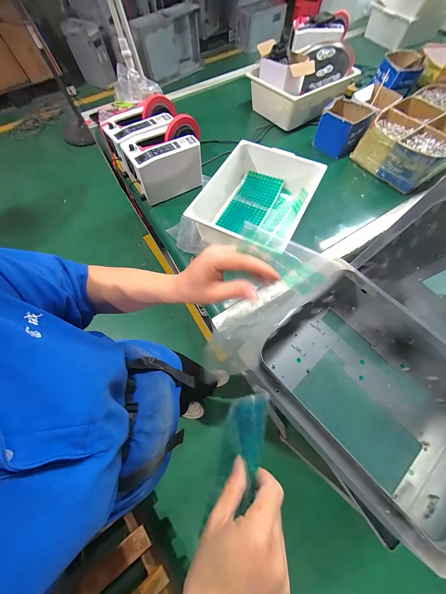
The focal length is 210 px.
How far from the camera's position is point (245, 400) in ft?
3.749

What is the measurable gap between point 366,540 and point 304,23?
2471mm

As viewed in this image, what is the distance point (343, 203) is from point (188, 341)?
123.6cm

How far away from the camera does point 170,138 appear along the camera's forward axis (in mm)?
628

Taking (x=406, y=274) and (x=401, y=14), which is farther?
(x=401, y=14)

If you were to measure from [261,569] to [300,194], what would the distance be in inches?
31.73

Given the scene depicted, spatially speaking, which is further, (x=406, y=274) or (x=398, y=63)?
(x=398, y=63)

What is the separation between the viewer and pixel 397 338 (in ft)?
1.746

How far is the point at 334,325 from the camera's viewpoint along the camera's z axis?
561 millimetres

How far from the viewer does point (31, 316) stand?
0.221 m

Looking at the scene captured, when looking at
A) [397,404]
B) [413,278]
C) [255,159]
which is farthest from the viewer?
[255,159]

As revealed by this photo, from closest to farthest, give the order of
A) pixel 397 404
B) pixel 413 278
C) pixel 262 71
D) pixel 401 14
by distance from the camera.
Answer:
pixel 397 404 < pixel 413 278 < pixel 262 71 < pixel 401 14

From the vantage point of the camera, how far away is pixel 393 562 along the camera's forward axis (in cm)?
99.5

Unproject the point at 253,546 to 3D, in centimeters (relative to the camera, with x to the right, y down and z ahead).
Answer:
(2.2, 18.0, 15.2)

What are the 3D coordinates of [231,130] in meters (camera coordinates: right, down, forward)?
(0.039, -0.806, 1.019)

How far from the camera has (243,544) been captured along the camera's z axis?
154 mm

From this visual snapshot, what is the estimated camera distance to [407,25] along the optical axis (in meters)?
1.068

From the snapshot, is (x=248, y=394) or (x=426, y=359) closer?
(x=426, y=359)

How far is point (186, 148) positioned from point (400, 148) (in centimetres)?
67.8

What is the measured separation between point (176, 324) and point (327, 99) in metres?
1.428

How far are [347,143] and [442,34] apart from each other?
123.0 cm

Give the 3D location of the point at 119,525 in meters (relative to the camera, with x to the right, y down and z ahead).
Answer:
(-0.459, 1.019, 0.937)

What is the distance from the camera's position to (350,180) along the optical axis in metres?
0.846
